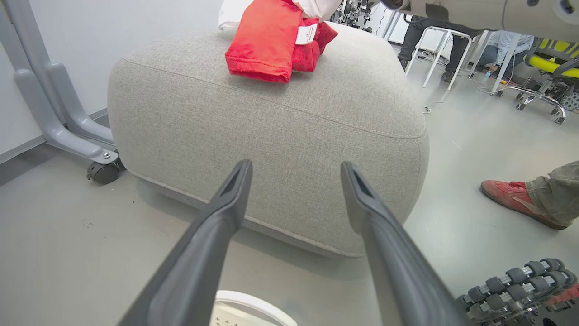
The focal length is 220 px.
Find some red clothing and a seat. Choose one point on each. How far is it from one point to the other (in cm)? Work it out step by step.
Red clothing: pixel (265, 40), depth ≈ 29.8 cm
Seat: pixel (271, 131), depth ≈ 30.1 cm
Gap across the image ≈ 12.3 cm
Depth gap = 30.1 − 29.8 = 0.3 cm
Distance = √(gap across the image² + depth gap²) = √(12.3² + 0.3²) = 12.3 cm
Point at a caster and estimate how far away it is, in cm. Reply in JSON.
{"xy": [104, 173], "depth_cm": 52.9}
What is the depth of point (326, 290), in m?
0.44
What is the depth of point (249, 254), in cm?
46.8
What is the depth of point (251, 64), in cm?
29.0
